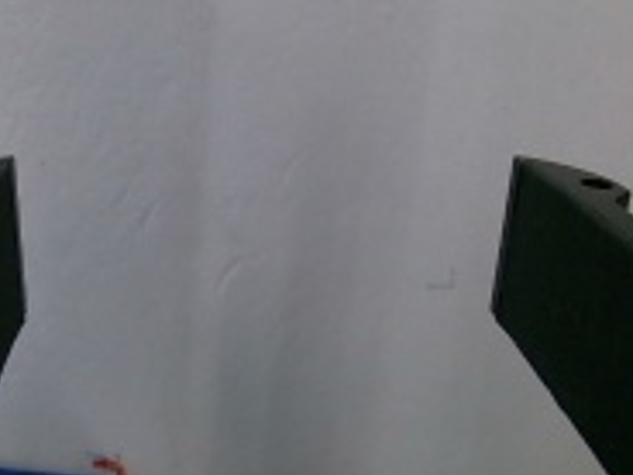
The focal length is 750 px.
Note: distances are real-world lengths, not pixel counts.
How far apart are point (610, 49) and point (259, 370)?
0.385 feet

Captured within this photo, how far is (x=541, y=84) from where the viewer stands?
190mm

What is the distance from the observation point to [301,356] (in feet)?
0.657

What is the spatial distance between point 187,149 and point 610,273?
0.398 ft

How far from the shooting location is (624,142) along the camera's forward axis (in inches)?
7.63

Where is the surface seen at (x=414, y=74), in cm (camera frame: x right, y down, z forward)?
(2.3, -4.0, 18.8)

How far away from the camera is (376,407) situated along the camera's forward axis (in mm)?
204

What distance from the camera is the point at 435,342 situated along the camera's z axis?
0.201 m

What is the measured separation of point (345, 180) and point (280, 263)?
2.7 centimetres

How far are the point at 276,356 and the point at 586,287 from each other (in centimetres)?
11.7

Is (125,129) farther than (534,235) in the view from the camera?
Yes

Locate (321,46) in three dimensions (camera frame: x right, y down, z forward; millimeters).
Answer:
(1, -47, 185)

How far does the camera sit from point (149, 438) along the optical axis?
0.664 ft

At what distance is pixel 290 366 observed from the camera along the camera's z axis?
0.201 metres

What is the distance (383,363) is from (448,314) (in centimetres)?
2.1

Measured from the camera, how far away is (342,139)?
0.623 feet

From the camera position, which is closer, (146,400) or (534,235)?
(534,235)

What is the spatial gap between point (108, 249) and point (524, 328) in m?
0.116

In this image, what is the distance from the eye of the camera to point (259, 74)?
0.609ft

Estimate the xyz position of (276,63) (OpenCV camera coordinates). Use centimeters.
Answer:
(-1.0, -4.3, 18.5)
